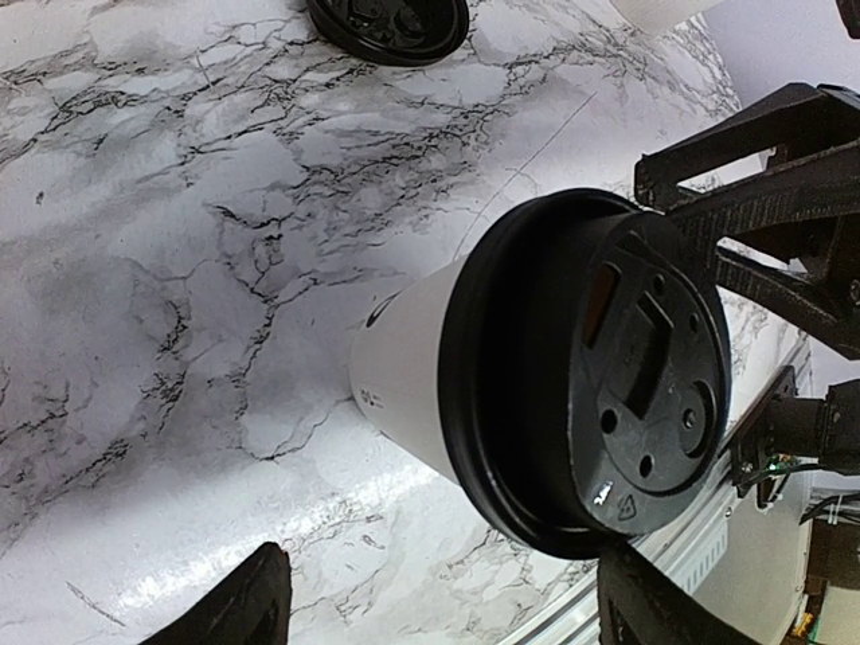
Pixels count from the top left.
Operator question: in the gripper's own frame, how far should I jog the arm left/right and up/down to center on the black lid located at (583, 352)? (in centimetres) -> 2.5 right / 5.2 up
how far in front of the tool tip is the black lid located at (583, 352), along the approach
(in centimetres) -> 0.6
